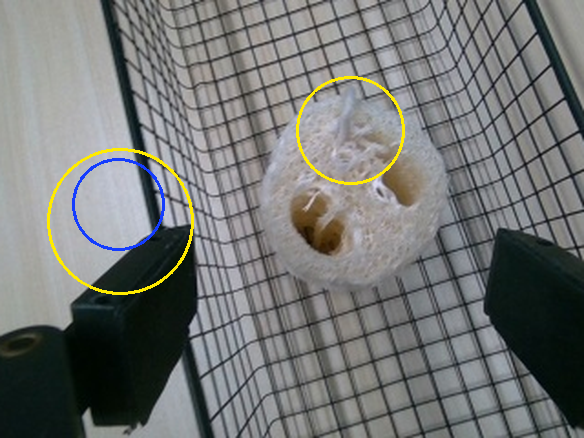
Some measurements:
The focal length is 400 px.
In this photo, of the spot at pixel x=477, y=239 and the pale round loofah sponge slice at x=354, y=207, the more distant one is the spot at pixel x=477, y=239.
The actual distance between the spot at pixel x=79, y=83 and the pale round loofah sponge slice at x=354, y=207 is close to twenty centimetres.
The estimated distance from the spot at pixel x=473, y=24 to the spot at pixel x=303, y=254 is seventeen centimetres.
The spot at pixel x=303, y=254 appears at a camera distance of thirteen centimetres.
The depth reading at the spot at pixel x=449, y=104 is twenty-one centimetres.
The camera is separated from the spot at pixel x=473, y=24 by twenty-one centimetres.
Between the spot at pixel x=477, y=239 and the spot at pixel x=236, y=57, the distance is sixteen centimetres.
